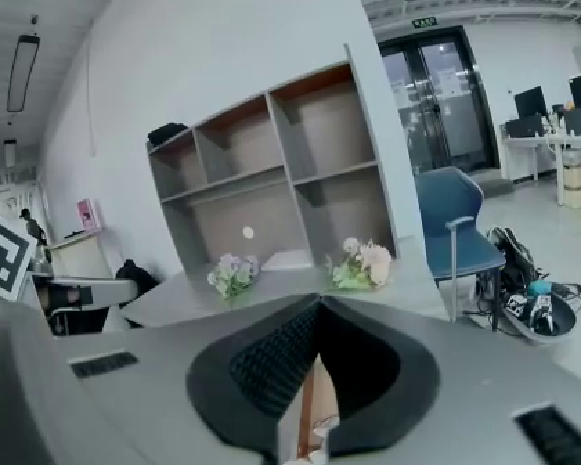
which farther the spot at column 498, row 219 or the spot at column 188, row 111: The spot at column 498, row 219.
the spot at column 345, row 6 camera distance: 1.4 feet.
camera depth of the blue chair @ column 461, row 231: 3.4 feet.
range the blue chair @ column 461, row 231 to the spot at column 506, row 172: 9.2 feet.
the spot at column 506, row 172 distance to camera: 7.2 feet.
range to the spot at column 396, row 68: 7.7 feet.
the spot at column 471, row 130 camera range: 7.5 feet.
